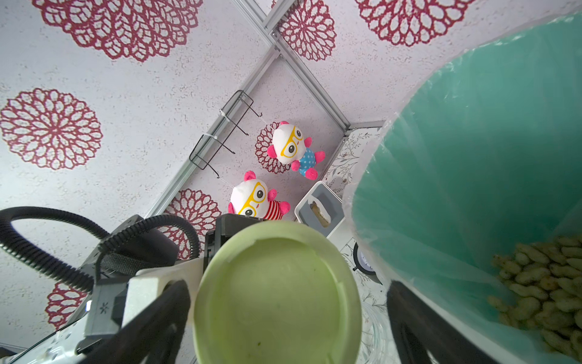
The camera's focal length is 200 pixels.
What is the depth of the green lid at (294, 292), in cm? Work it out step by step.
Real size ≈ 7.0 cm
Edge pixels: (198, 292), (357, 292)
Apparent size = 357 - 198 = 159 px
Distance from the camera = focal length × real size / apparent size = 200 × 7.0 / 159 = 8.8 cm
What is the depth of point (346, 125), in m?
0.807
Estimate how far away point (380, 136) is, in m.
0.217
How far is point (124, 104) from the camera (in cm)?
51.9
